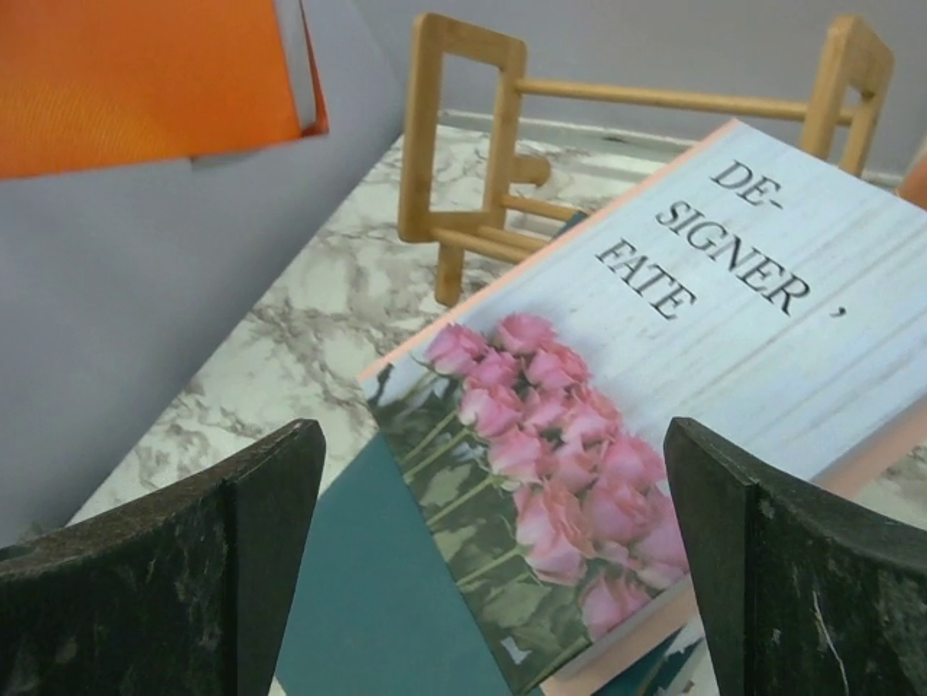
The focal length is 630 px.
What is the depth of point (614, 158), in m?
0.719
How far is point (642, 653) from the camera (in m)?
0.217
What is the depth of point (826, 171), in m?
0.258
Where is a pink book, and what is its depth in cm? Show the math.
Pixel: (759, 303)
Opposite edges: (444, 557), (916, 207)
Size in the image = √((916 - 444)² + (557 - 207)²) = 588 px
True size ≈ 21.4 cm
Depth = focal length · true size / size in the image = 630 · 21.4 / 588 = 22.9 cm
